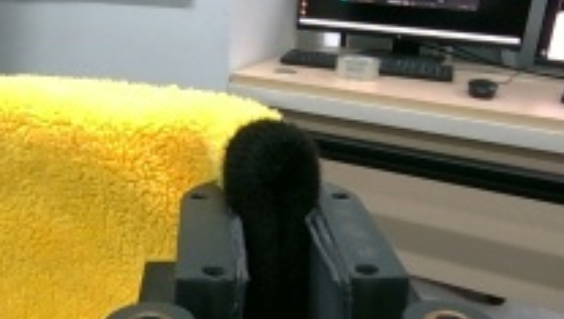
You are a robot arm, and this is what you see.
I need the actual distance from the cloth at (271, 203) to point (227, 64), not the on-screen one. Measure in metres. about 1.346 metres
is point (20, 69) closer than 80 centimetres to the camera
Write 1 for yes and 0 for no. 0
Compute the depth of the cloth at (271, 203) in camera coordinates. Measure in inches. about 3.6 inches
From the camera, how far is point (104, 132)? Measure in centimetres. about 11.0 centimetres
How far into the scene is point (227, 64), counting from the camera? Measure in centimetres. about 141.1 centimetres
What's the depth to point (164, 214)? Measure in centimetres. about 10.6 centimetres
